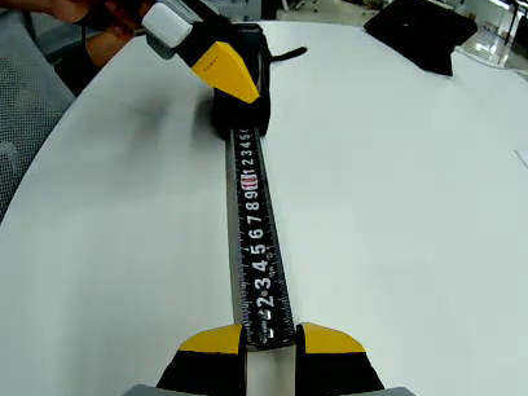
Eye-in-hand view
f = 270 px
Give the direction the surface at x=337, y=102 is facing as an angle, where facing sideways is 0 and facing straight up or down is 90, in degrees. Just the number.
90
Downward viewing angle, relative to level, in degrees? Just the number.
50
